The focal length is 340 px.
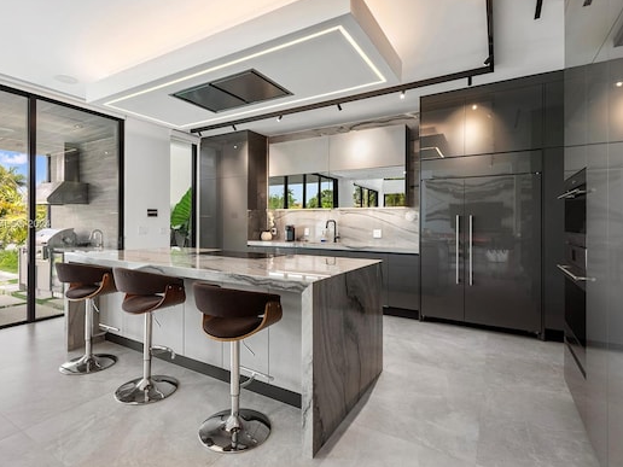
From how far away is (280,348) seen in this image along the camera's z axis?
237 centimetres

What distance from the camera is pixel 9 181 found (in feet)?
12.1

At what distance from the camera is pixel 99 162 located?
183 inches

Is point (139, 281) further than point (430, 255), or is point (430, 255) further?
point (430, 255)

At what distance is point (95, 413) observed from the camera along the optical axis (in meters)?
2.11

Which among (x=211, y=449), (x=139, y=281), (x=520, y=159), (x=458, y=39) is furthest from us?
(x=520, y=159)

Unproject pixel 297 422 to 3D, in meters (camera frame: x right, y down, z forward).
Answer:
(-0.10, 1.18, 2.16)

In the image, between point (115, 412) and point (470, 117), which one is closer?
point (115, 412)

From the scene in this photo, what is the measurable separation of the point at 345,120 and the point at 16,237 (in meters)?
4.59

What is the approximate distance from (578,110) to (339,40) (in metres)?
1.43

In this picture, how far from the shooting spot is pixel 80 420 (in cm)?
202

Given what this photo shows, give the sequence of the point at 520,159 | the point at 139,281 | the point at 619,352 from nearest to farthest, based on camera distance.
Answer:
the point at 619,352
the point at 139,281
the point at 520,159

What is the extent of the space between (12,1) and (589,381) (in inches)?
177

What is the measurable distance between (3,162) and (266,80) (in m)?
3.42

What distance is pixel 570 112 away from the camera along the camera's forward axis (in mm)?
2246

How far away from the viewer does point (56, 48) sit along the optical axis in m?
2.96

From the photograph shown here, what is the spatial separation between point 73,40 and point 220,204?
3286mm

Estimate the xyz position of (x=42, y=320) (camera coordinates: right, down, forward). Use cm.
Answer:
(-337, 109, 401)

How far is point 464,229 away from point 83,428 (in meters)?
4.01

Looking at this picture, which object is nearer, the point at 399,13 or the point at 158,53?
the point at 399,13

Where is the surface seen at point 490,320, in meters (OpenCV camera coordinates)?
(2.00, 0.97, 4.06)

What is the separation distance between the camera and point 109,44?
2.93 m

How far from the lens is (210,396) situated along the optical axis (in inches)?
94.7
